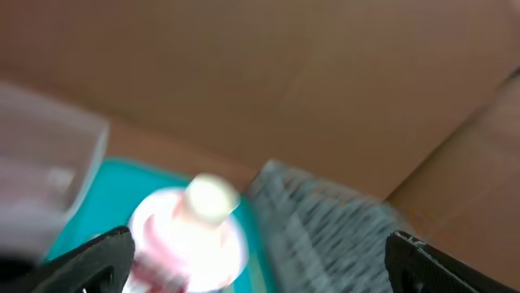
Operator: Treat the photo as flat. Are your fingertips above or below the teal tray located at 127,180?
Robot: The fingertips appear below the teal tray located at 127,180 in the photo.
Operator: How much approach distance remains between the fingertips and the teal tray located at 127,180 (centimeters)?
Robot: 31.4 centimeters from the fingertips.
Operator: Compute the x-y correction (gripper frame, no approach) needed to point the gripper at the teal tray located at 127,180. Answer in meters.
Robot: It's 0.233 meters left and 0.180 meters down in the gripper's frame.
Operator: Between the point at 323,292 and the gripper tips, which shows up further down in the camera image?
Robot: The point at 323,292 is further down in the camera image.
